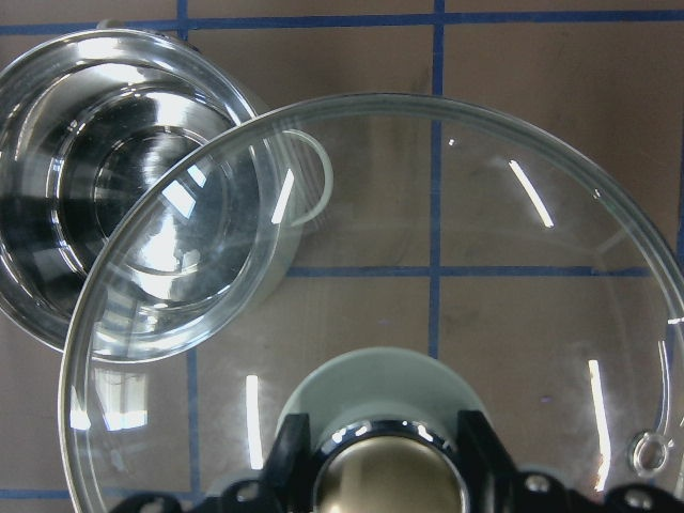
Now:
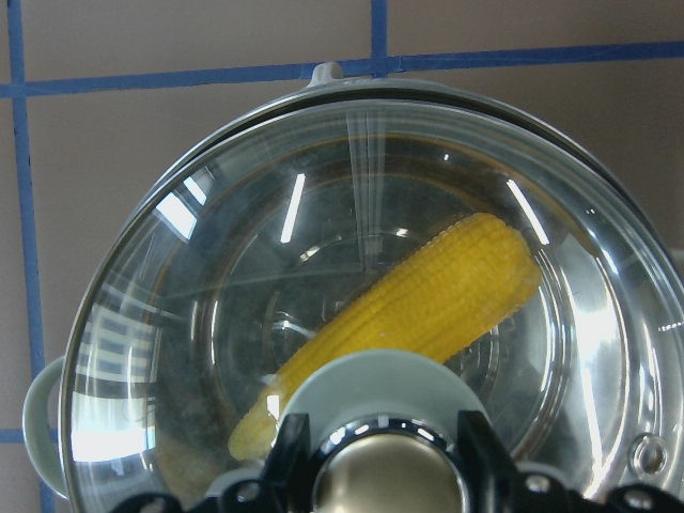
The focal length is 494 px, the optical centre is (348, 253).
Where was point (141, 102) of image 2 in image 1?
[22, 43]
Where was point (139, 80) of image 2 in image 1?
[21, 28]
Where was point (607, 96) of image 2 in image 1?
[331, 51]
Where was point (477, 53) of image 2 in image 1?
[247, 18]
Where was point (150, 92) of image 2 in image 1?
[28, 36]
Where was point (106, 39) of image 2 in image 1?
out of view
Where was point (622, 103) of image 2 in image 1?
[340, 56]
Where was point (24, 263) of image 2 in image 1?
out of view
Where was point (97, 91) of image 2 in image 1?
out of view
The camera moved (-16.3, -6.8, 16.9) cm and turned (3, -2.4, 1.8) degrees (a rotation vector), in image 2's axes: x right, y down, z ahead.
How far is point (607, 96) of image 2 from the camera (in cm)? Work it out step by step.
Same point in image 1: (331, 51)
Lens distortion: small
With the camera's turn undone = (331, 51) rotated by (-3, 2.4, -1.8) degrees = (346, 81)
Shift in x = 346 - 607 = -261 px
Pixels from centre = 346 - 348 = -2 px
Depth = (focal length * move right - pixels from centre * move ahead) / shift = (494 * (-16.3) - (-2) * 16.9) / (-261) = (-8052.2 - (-33.8)) / (-261) = -8018.4 / (-261) = 30.7 cm
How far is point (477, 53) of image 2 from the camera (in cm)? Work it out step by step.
Same point in image 1: (247, 18)
Lens distortion: small
With the camera's turn undone = (247, 18) rotated by (-3, 2.4, -1.8) degrees = (264, 53)
Shift in x = 264 - 477 = -213 px
Pixels from centre = 264 - 348 = -84 px
Depth = (focal length * move right - pixels from centre * move ahead) / shift = (494 * (-16.3) - (-84) * 16.9) / (-213) = (-8052.2 - (-1419.6)) / (-213) = -6632.6 / (-213) = 31.1 cm
